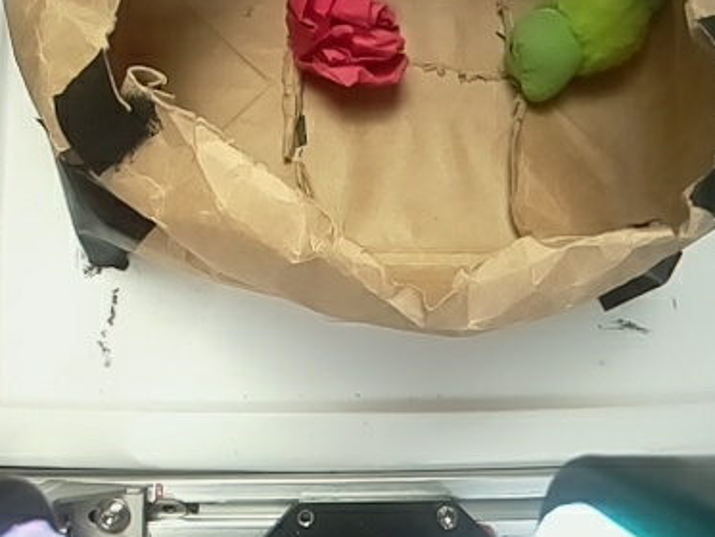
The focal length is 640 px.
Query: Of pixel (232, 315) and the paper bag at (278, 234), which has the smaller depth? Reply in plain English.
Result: The paper bag at (278, 234) is closer to the camera.
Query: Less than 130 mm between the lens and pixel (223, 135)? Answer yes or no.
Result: No
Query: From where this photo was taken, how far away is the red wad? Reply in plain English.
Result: Around 268 mm.
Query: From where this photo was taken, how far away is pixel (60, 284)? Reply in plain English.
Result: That's 277 mm.
